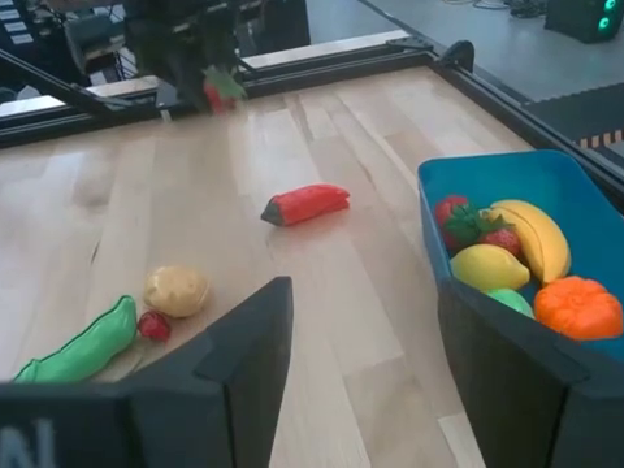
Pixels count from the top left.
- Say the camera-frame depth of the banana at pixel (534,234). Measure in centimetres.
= 32.2
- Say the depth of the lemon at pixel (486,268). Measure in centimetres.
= 29.3
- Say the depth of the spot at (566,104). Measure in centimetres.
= 214.8
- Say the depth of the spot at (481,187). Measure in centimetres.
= 36.2
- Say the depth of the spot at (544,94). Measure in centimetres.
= 227.7
